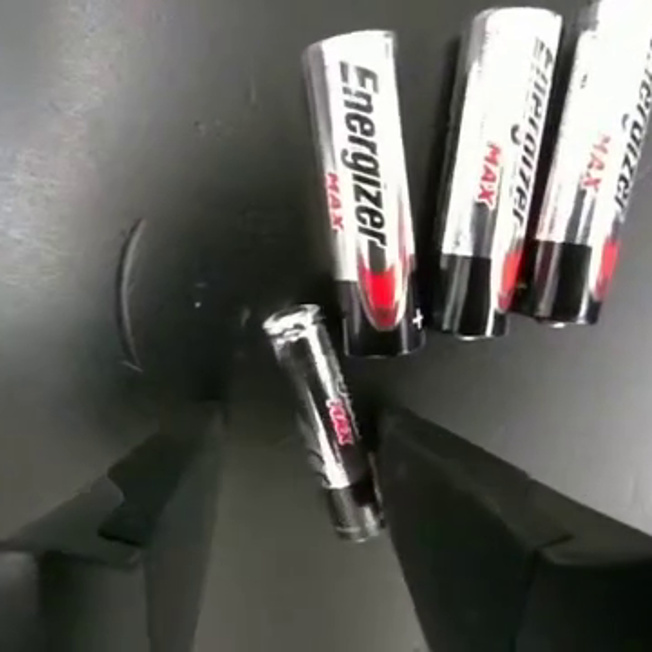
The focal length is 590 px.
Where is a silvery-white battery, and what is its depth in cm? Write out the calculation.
Position in the image: (508, 55)
Edge pixels: (447, 164), (533, 178)
Size in the image = sqrt((533 - 447)**2 + (178 - 164)**2) = 87 px
Actual size ~ 1.3 cm
Distance = focal length * actual size / size in the image = 590 * 1.3 / 87 = 8.8 cm
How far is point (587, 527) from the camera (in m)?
0.062
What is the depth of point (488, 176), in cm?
8.5
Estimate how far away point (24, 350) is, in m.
0.097
